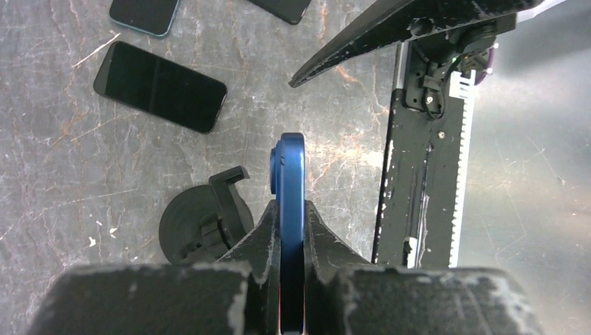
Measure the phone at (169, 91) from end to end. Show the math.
Real size ≈ 14.6 cm
Opposite edges: (101, 64), (219, 111)
Size in the image = √((219 - 101)² + (111 - 64)²) = 127 px
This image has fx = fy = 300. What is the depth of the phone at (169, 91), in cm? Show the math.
Depth = focal length · real size / size in the image = 300 · 14.6 / 127 = 34.5 cm
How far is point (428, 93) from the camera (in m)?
0.436
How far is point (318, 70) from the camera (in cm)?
16.4
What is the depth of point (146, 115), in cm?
37.1
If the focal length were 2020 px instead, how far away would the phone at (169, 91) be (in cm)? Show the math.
Depth = focal length · real size / size in the image = 2020 · 14.6 / 127 = 232.2 cm
